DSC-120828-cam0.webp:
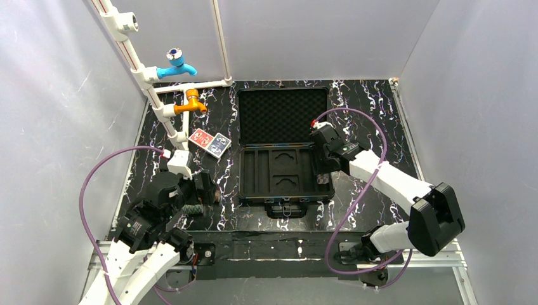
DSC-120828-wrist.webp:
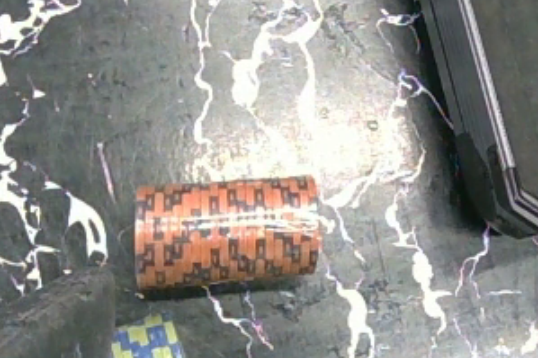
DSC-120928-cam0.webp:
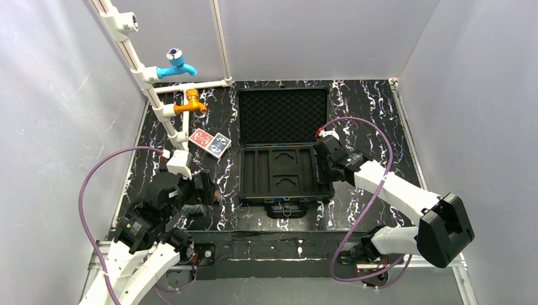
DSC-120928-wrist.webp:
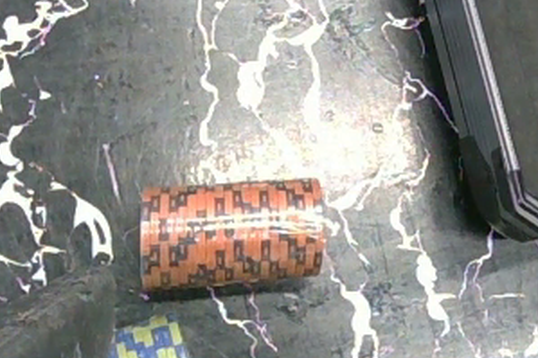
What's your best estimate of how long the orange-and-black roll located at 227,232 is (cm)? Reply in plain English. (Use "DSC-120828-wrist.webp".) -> I'd put the orange-and-black roll located at 227,232 at 6.8 cm.
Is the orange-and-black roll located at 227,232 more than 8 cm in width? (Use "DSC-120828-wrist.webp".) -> no
